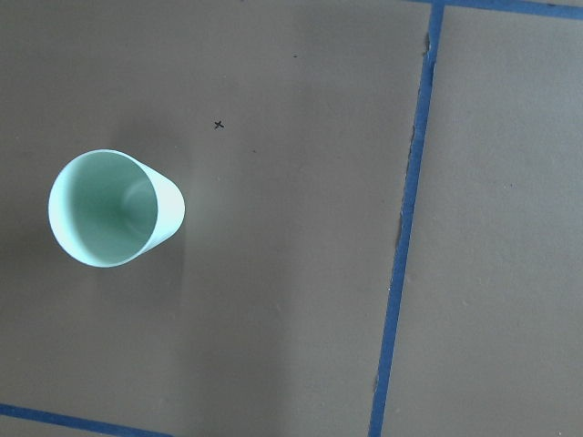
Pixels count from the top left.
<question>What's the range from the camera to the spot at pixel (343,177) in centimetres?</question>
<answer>34.7</answer>
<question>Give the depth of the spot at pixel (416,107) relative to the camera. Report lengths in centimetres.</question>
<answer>34.1</answer>
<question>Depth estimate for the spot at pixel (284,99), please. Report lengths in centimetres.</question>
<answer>34.8</answer>
